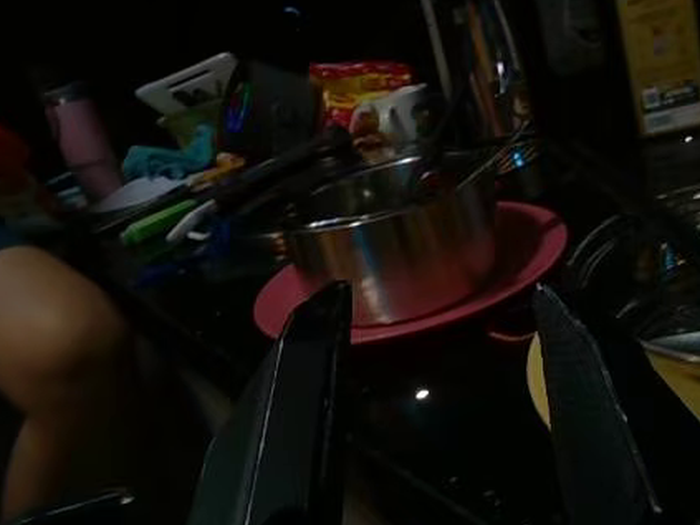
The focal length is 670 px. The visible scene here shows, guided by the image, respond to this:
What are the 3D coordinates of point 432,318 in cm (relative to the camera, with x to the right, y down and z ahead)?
(4.7, 3.1, 38.2)

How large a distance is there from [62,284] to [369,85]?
46.7 cm

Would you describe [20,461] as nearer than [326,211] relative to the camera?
No

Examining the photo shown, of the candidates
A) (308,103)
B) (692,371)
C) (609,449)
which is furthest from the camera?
(308,103)

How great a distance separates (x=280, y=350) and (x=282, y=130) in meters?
0.840

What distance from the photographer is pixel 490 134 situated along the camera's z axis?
2.025 ft

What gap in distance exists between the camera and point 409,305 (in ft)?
1.286

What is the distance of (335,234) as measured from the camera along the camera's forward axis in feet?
1.283

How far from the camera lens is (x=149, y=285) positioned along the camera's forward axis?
0.679 m

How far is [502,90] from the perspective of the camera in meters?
0.593

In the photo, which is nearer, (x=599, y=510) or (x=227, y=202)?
(x=599, y=510)

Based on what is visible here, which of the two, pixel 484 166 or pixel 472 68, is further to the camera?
pixel 472 68

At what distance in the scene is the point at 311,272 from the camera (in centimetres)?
41.7

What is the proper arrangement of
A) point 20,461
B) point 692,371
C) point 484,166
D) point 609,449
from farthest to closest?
point 20,461, point 484,166, point 692,371, point 609,449

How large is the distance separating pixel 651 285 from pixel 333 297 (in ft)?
0.769

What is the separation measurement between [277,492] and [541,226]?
403mm

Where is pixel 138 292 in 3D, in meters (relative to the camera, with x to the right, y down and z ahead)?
(-0.206, 0.027, 0.669)

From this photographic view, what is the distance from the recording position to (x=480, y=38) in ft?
1.895

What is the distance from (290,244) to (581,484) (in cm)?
35.2

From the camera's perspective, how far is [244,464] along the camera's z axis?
7.2 cm

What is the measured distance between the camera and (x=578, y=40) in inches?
22.77

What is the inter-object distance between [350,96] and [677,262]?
2.239 ft

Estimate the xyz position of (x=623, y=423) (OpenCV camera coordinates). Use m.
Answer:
(0.031, 0.018, 0.075)
